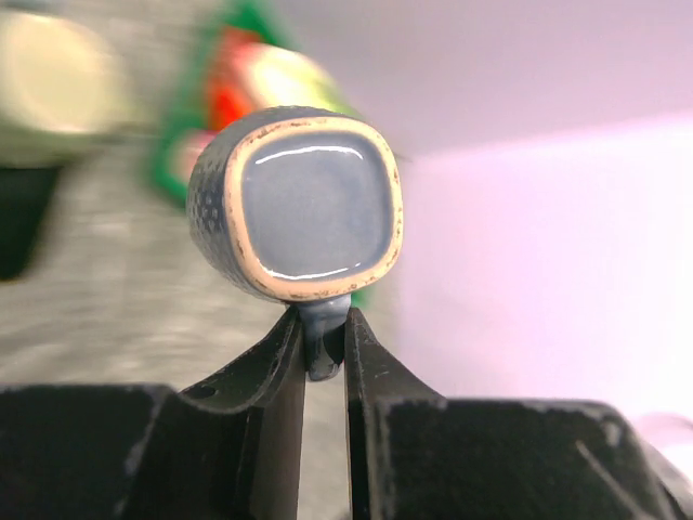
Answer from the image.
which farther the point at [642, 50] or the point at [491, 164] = the point at [491, 164]
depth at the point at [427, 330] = 89.7 cm
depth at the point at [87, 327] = 36.1 cm
